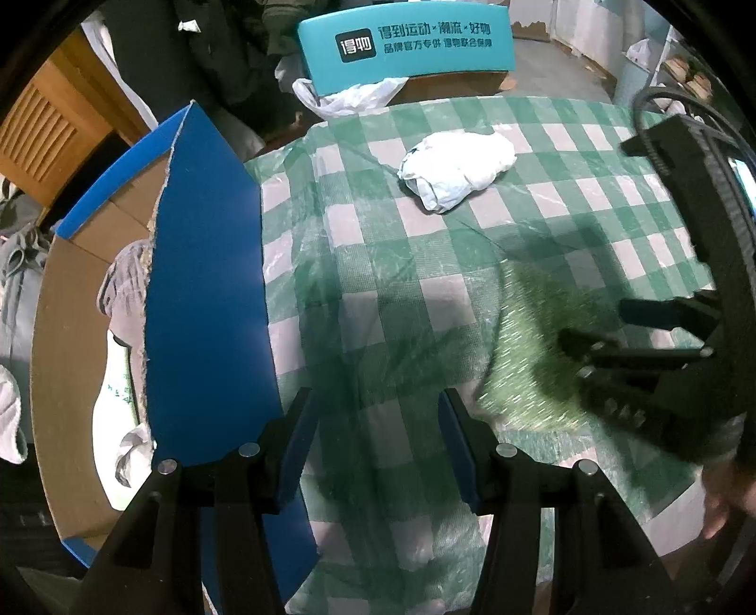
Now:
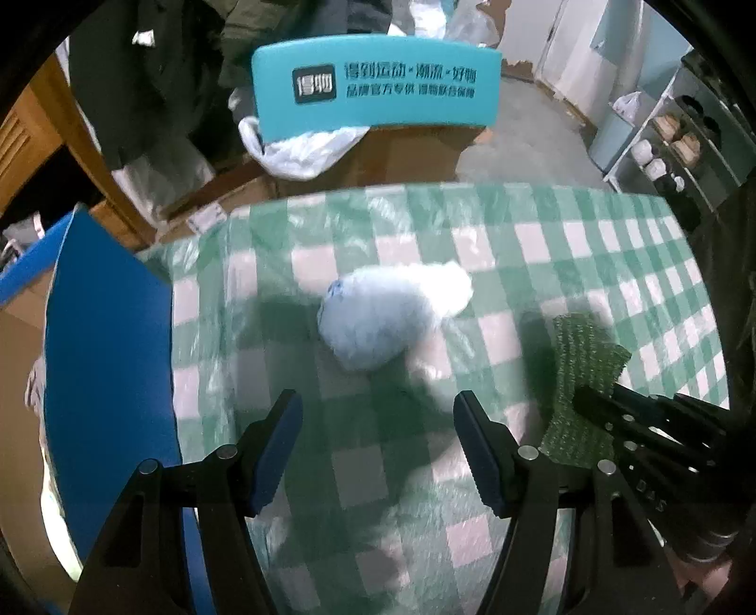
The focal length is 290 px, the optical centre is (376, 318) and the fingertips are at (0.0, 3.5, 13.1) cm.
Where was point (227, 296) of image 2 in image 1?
[318, 174]
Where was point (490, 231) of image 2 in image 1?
[523, 128]
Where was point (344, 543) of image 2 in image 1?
[435, 367]
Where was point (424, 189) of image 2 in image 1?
[464, 100]
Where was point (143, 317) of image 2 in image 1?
[241, 204]
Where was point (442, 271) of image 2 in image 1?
[492, 138]
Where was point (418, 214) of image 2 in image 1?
[464, 116]
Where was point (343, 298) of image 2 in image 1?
[420, 151]
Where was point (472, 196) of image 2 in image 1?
[503, 104]
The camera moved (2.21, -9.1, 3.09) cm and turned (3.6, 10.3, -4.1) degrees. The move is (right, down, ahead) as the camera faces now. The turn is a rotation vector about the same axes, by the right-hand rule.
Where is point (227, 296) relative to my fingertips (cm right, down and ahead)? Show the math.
Same point in image 1: (318, 174)
Lens distortion: too large to triangulate
Depth ≈ 17.4 cm
Right of the camera ≈ -9.9 cm
Down from the camera ≈ -1.5 cm
Offset = (right, down, depth) - fingertips = (-9.9, -1.5, 17.4) - (0.0, 3.5, 13.1) = (-9.9, -5.0, 4.3) cm
If I closed now, would that point be between the fingertips? no
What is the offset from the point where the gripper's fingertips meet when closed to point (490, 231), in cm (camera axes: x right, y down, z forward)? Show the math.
Same point in image 1: (523, 128)
Lens distortion: too large to triangulate
Depth ≈ 21.2 cm
Right of the camera ≈ 9.1 cm
Down from the camera ≈ -7.0 cm
Offset = (right, down, depth) - fingertips = (9.1, -7.0, 21.2) - (0.0, 3.5, 13.1) = (9.1, -10.5, 8.1) cm
If I closed now, would that point be between the fingertips? no
